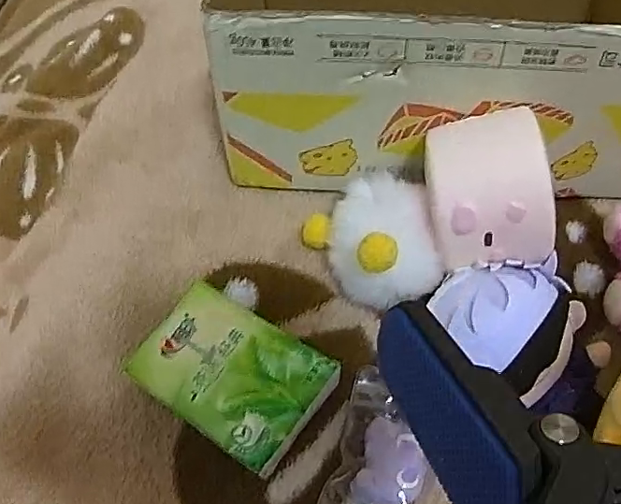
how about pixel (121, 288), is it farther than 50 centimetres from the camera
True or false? false
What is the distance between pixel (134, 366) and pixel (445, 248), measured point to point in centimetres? The distance is about 13.7 centimetres.
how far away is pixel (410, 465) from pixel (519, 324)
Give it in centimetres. It comes to 7.3 centimetres.
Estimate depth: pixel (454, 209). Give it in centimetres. I'd say 22.7 centimetres.
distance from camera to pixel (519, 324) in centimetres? Pixel (519, 324) sits about 22.1 centimetres away.
